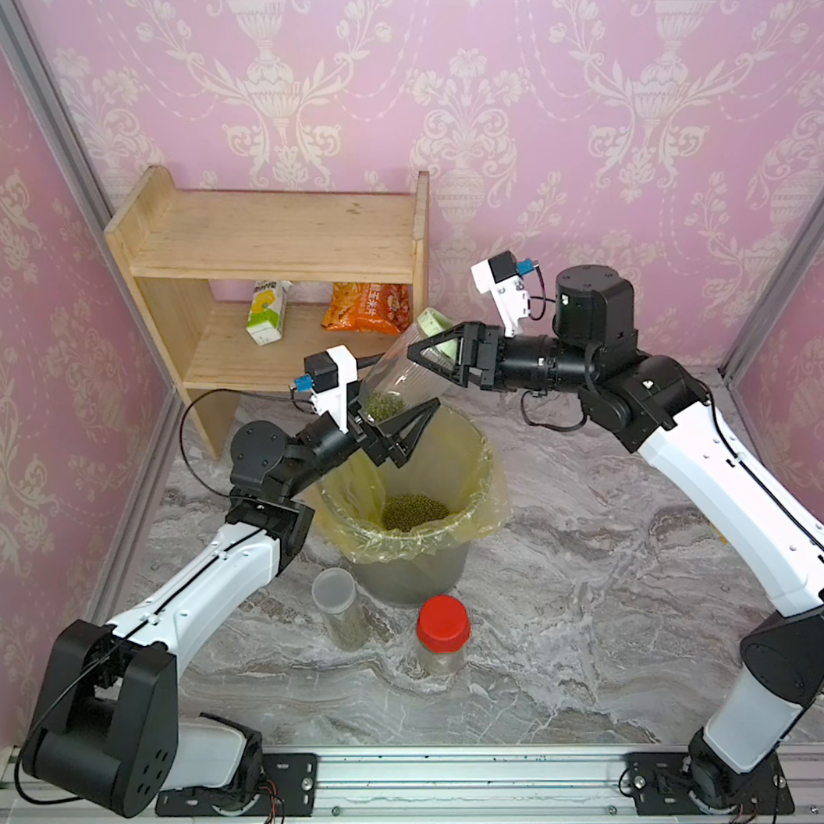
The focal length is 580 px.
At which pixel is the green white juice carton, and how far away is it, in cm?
(268, 299), 97.1 cm
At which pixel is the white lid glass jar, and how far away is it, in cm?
(334, 590), 74.2 cm
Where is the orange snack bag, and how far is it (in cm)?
(350, 307), 97.2 cm
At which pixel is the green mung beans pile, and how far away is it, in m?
(400, 513), 0.972 m
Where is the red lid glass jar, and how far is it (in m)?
(444, 623), 0.761 m
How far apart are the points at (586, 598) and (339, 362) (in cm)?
58.5
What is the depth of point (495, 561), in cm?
95.9
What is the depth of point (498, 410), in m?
1.167
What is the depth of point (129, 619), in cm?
46.6
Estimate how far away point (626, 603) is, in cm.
91.3
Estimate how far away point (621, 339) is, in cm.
53.6
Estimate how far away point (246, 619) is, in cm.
89.7
